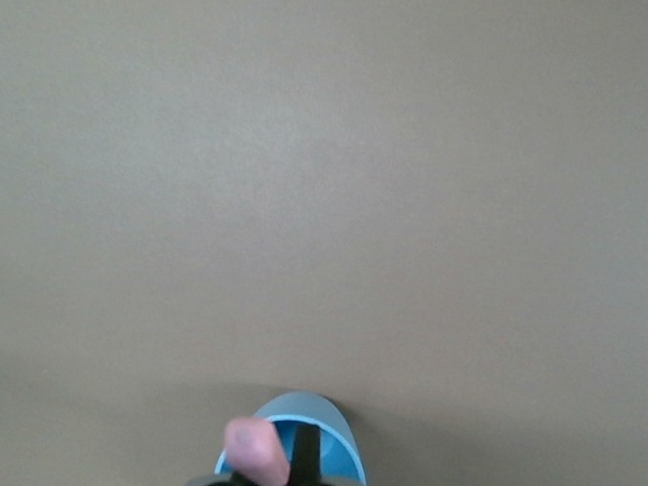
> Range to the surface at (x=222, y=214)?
In camera coordinates, the surface at (x=222, y=214) has a depth of 372 millimetres.
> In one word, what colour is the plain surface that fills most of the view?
Grey
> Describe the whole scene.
A plain, greyish surface fills most of the photo, with a soft sheen on it. At the bottom edge, a light blue, cup-like object is partly in view, with a blurry pink tip and dark parts in front of it that may belong to the gripper.
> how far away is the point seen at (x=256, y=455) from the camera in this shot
The photo places the point seen at (x=256, y=455) at a depth of 134 millimetres.
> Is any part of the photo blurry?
Yes, the pink thing near the bottom edge is blurry.
